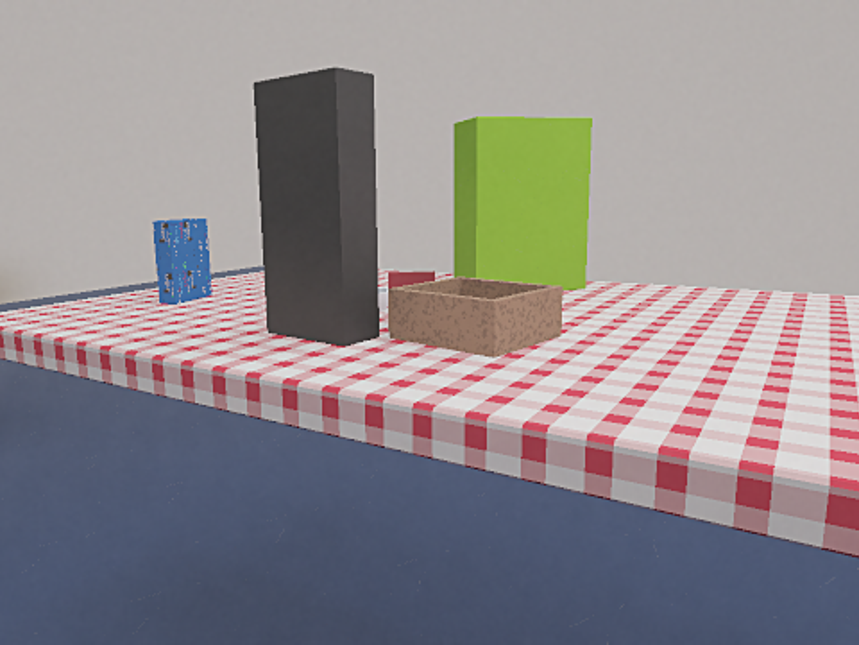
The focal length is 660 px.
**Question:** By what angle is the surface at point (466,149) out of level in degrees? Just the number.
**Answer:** 90

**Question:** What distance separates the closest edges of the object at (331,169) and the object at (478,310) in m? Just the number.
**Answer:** 0.008

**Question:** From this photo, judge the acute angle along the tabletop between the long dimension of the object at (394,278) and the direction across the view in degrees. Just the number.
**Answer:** 1

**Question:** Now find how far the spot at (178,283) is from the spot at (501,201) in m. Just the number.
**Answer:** 0.357

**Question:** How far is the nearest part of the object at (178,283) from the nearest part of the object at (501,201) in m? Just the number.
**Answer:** 0.282

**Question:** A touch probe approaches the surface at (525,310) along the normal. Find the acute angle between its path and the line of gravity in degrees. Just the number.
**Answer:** 90

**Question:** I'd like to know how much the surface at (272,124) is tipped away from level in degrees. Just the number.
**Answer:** 90

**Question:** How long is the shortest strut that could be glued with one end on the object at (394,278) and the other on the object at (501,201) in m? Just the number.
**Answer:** 0.023

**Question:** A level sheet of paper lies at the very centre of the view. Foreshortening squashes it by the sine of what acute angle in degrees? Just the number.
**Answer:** 11

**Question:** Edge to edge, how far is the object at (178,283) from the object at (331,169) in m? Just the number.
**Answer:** 0.196

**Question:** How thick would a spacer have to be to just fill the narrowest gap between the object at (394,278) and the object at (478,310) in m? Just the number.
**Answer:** 0.192

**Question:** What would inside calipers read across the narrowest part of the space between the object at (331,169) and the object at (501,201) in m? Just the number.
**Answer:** 0.218

